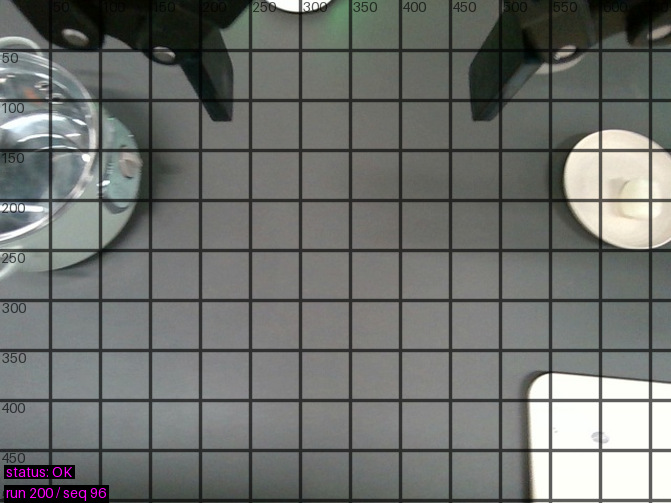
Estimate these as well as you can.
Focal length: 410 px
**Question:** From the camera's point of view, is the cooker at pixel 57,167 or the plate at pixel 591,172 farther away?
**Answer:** the plate

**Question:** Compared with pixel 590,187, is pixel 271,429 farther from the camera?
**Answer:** no

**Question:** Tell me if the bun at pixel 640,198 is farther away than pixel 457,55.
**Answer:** no

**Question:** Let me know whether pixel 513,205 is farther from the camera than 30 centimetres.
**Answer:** yes

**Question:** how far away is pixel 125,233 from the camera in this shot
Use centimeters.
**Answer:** about 57.2 centimetres

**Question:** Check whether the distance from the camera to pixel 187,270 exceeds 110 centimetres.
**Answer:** no

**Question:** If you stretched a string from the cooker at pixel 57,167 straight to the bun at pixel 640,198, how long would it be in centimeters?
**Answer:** about 83.3 centimetres

